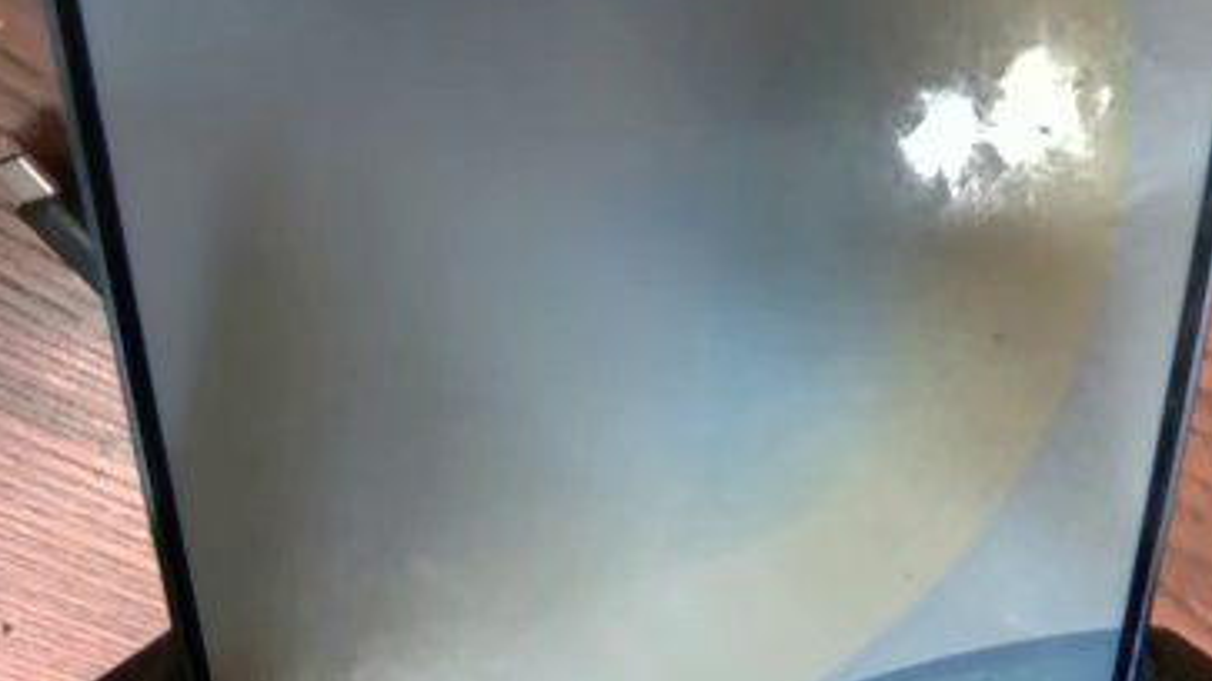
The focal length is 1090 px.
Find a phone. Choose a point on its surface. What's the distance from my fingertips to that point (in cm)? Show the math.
Where the fingertips would meet: at (669, 680), depth ≈ 9.5 cm
Phone: at (659, 38), depth ≈ 6.1 cm
Forward = object depth − fingertip depth = 6.1 − 9.5 = -3.4 cm
Right of the fingertips ≈ 0.0 cm
Down from the fingertips ≈ -4.8 cm
Total distance = √(forward² + right² + down²) = √((-3.4)² + 0.0² + (-4.8)²) = 5.9 cm
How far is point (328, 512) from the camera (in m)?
0.071
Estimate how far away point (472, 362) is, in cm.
6.8
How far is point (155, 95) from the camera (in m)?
0.060
